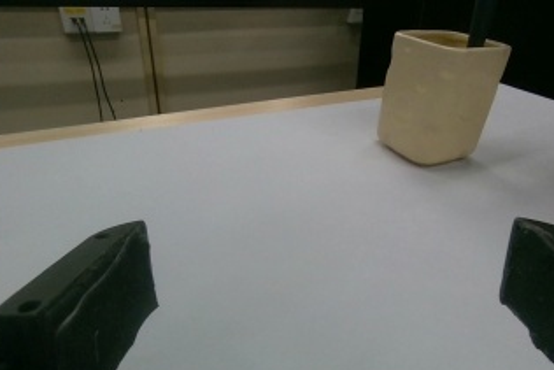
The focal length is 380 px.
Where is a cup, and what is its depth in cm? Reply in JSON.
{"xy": [440, 95], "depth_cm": 32.3}
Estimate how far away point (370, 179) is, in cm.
33.9
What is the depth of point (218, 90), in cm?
155.6
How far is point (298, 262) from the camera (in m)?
0.24
